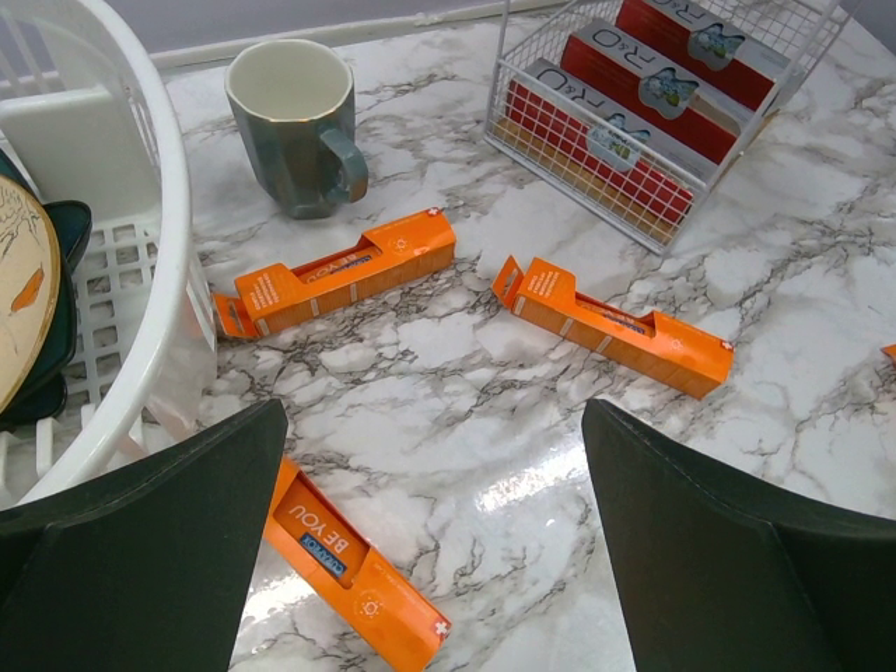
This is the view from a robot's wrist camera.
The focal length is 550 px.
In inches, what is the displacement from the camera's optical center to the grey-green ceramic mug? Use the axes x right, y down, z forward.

(-4.5, -7.1, 15.2)

